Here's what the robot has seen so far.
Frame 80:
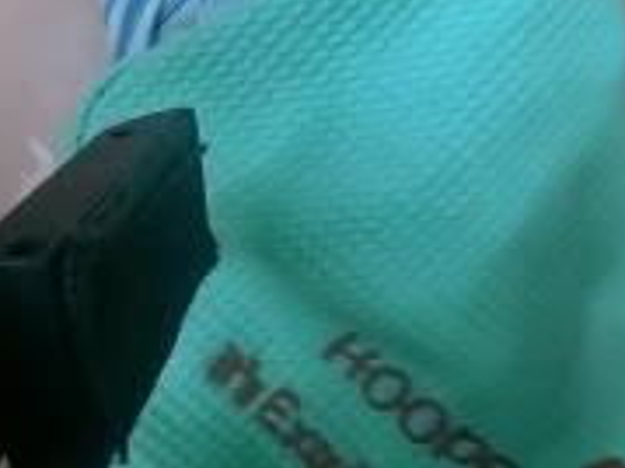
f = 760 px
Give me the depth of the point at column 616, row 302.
About 5.4 inches from the camera.
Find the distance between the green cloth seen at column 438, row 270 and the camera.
It's roughly 5.3 inches from the lens.
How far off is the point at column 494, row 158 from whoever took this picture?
Depth: 5.1 inches.
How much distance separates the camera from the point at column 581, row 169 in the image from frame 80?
The depth is 5.2 inches.
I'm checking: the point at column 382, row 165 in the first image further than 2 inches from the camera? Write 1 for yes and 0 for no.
1
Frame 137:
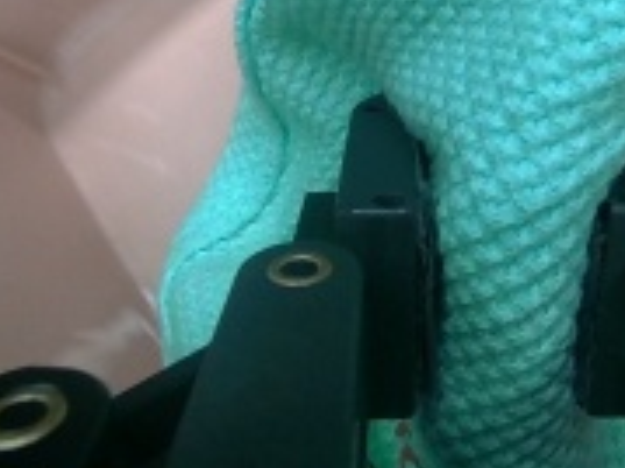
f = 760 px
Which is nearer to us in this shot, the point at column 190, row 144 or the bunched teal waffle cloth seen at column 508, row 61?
The bunched teal waffle cloth seen at column 508, row 61 is nearer.
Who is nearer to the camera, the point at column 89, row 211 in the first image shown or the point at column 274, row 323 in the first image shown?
The point at column 89, row 211 in the first image shown is in front.
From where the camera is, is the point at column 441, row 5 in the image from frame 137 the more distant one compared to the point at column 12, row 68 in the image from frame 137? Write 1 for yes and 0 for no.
0
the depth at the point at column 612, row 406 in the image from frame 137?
Its depth is about 3.4 inches.
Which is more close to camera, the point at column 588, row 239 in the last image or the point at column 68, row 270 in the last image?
the point at column 588, row 239 in the last image
